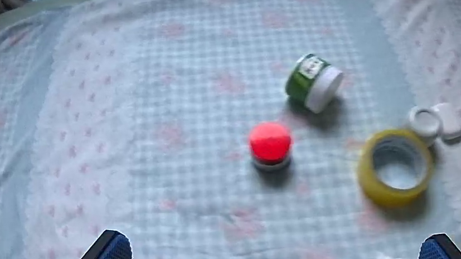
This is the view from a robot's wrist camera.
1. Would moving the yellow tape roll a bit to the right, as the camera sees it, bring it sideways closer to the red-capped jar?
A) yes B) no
B) no
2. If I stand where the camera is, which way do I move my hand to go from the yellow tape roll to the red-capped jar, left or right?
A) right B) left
B) left
